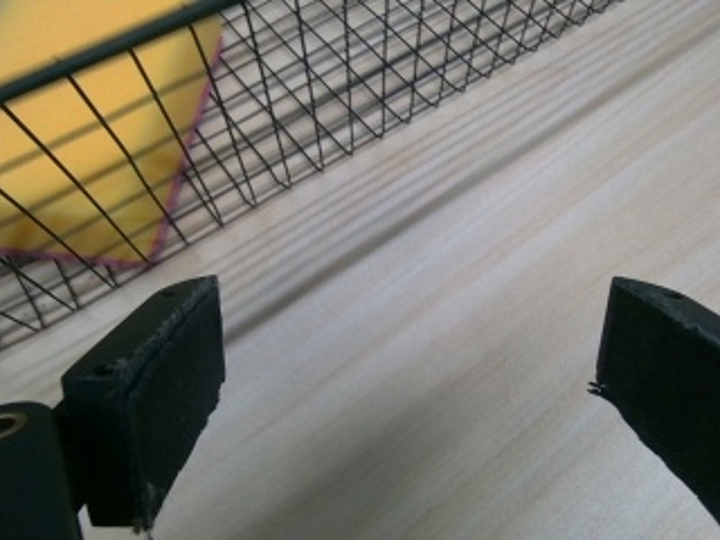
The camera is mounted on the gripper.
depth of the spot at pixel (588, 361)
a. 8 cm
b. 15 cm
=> b.
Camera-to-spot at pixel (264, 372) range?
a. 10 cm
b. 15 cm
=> b.
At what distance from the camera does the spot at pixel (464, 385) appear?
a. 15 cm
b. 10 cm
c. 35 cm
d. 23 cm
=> a.
